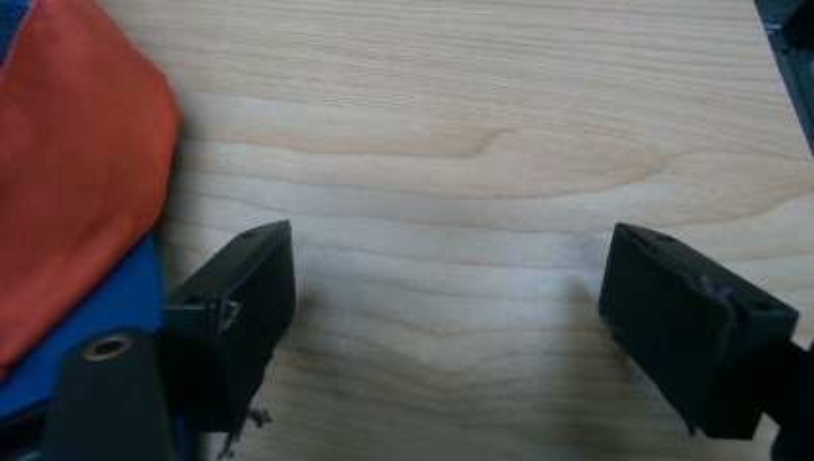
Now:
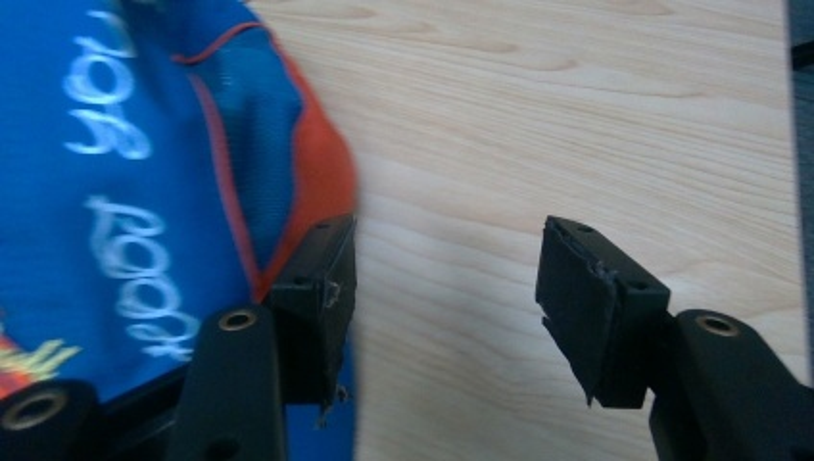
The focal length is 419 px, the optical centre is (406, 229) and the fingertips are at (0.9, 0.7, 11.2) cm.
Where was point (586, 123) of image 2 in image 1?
[502, 17]
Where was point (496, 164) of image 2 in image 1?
[390, 79]
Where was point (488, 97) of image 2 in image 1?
[371, 5]
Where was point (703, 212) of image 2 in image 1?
[669, 95]
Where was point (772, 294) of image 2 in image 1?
[781, 179]
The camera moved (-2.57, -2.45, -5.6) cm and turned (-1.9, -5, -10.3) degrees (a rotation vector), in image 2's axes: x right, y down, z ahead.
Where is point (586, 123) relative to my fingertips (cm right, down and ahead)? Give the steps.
Same point in image 1: (502, 17)
Lens distortion: small
With the camera's turn undone = (502, 17) rotated by (1.9, 5, 10.3) degrees = (583, 18)
Disparity in y = 18 − 123 = -105 px
Pixels from centre = 18 − 229 = -211 px
Depth = (focal length × move down − pixels from centre × move ahead) / disparity = (419 × (-2.45) − (-211) × (-5.6)) / (-105) = (-1026.55 − 1181.6) / (-105) = -2208.15 / (-105) = 21.0 cm
Right of the camera = (x − centre x) × depth / focal length = (586 − 406) × 21.0 / 419 = 9.0 cm
Down from the camera = (y − centre y) × depth / focal length = (123 − 229) × 21.0 / 419 = -5.3 cm
Offset = (right, down, depth) − fingertips = (9.0, -5.3, 21.0) − (0.9, 0.7, 11.2) = (8.1, -6.0, 9.8) cm
Between the fingers? no
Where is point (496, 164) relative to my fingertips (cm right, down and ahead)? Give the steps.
Same point in image 1: (390, 79)
Lens distortion: small
With the camera's turn undone = (390, 79) rotated by (1.9, 5, 10.3) degrees = (455, 66)
Disparity in y = 66 − 164 = -98 px
Pixels from centre = 66 − 229 = -163 px
Depth = (focal length × move down − pixels from centre × move ahead) / disparity = (419 × (-2.45) − (-163) × (-5.6)) / (-98) = (-1026.55 − 912.8) / (-98) = -1939.35 / (-98) = 19.8 cm
Right of the camera = (x − centre x) × depth / focal length = (496 − 406) × 19.8 / 419 = 4.3 cm
Down from the camera = (y − centre y) × depth / focal length = (164 − 229) × 19.8 / 419 = -3.1 cm
Offset = (right, down, depth) − fingertips = (4.3, -3.1, 19.8) − (0.9, 0.7, 11.2) = (3.4, -3.8, 8.6) cm
Between the fingers? no
